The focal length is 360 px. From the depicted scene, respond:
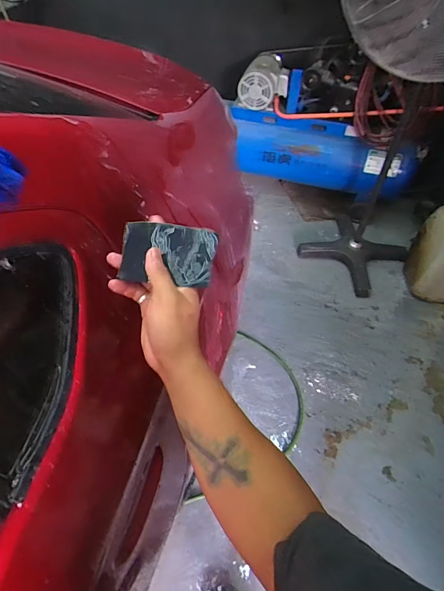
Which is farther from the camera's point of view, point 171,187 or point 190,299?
point 171,187

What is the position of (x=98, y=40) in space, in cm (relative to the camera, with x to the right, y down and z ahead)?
(-59.5, -122.3, 171.4)

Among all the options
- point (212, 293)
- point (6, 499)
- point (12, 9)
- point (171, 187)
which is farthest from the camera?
point (12, 9)

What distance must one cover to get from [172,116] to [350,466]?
140.4 cm

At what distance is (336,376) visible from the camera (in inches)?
64.69

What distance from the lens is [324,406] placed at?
155.8 cm

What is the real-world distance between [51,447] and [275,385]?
127.6 cm

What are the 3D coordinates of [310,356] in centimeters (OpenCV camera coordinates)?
(41.6, 28.9, 168.2)

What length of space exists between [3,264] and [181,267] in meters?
0.184

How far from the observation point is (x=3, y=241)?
37.3 cm

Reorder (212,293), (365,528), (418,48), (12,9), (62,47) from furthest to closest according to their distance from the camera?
(12,9)
(62,47)
(418,48)
(365,528)
(212,293)

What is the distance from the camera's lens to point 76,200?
0.464 meters

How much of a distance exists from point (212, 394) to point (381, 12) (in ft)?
4.622

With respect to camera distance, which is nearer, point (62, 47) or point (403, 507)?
point (403, 507)

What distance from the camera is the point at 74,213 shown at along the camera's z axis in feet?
1.502

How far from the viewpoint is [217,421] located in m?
0.377

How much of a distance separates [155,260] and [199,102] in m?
0.692

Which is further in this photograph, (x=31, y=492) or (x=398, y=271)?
(x=398, y=271)

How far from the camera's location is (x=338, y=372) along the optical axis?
1661 millimetres

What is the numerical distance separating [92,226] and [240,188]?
0.576m

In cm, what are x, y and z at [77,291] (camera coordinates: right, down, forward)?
(-18.6, -0.5, 45.9)

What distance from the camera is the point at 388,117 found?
2.008 metres

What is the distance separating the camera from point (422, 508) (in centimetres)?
135.7
